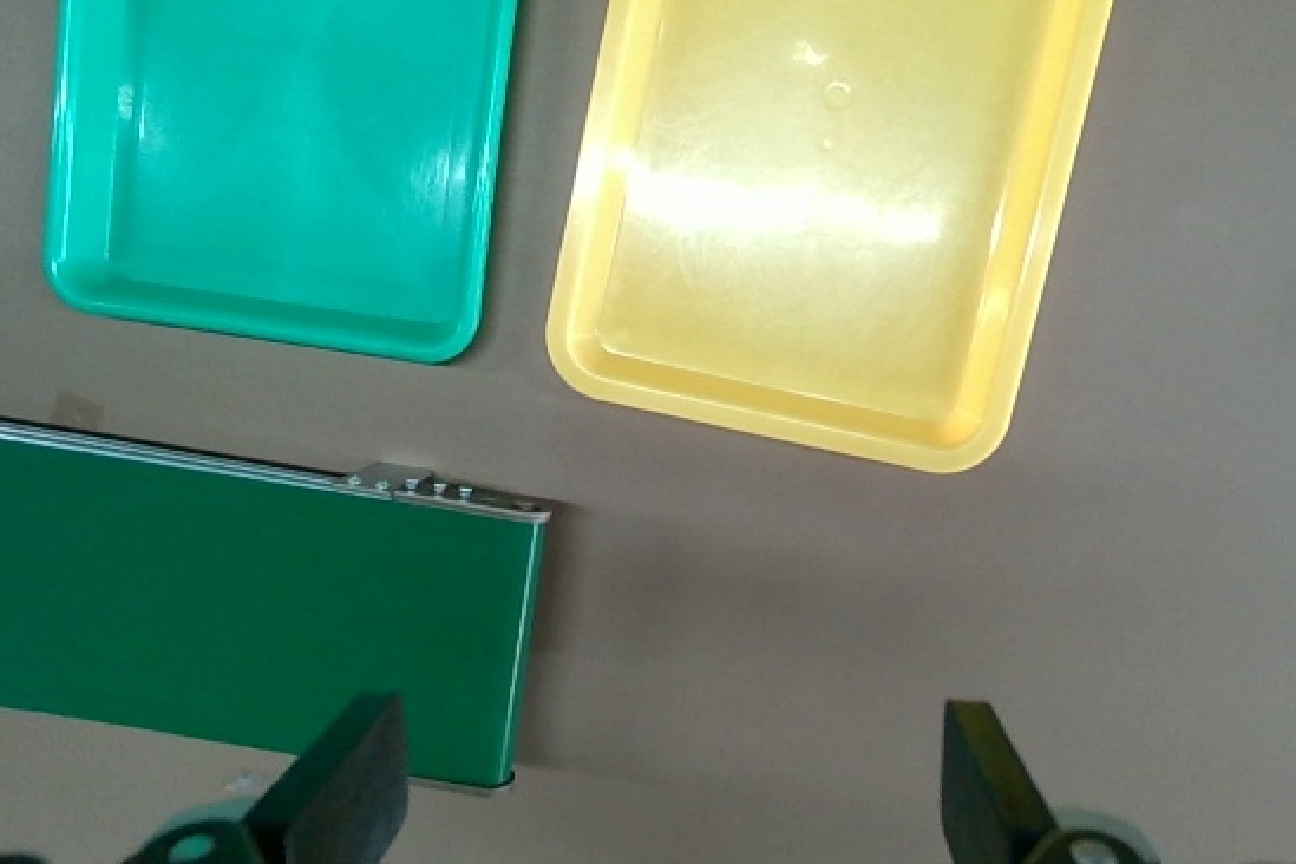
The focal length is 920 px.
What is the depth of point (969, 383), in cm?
53.1
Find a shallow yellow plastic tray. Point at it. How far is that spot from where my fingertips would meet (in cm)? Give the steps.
Where the fingertips would meet: pixel (682, 721), depth ≈ 16.4 cm
Shallow yellow plastic tray: pixel (860, 8), depth ≈ 51.6 cm
Ahead = object depth − fingertip depth = 51.6 − 16.4 = 35.2 cm
Right of the fingertips ≈ 7.8 cm
Down from the fingertips ≈ -27.6 cm
Total distance = √(ahead² + right² + down²) = √(35.2² + 7.8² + (-27.6)²) = 45.4 cm
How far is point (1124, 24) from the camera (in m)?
0.513
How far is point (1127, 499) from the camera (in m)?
0.542
